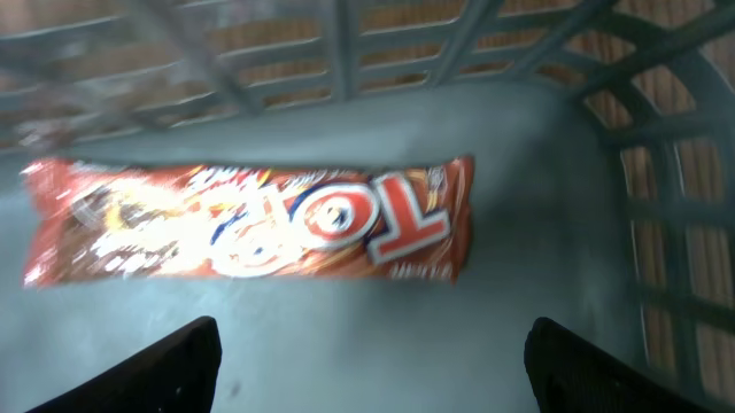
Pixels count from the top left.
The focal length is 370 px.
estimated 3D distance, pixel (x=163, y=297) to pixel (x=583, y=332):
187 mm
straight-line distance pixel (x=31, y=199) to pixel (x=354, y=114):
141 mm
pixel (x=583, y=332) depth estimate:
167 mm
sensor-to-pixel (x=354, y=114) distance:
158 mm
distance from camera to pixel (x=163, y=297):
161 mm
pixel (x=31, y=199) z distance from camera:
156 mm
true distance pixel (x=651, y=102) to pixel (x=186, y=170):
172 mm
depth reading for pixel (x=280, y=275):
148 mm
